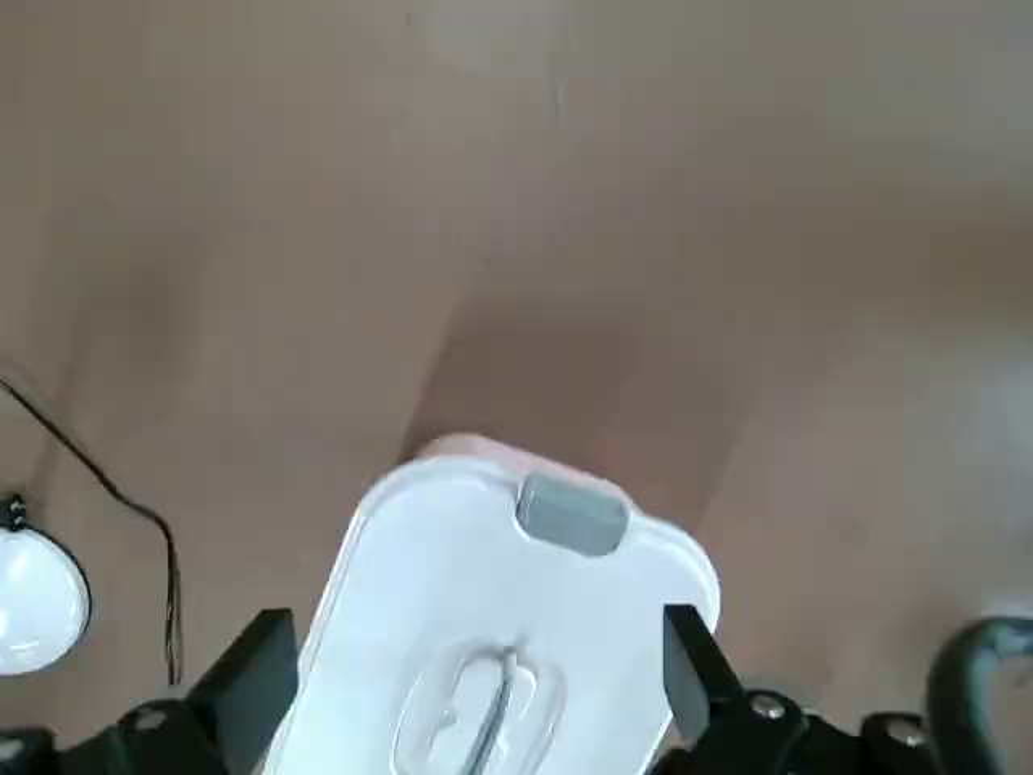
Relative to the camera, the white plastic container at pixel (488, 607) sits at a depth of 38 centimeters.
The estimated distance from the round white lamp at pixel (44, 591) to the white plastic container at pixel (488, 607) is 40 centimeters.
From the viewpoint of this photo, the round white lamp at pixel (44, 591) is 51 centimeters away.
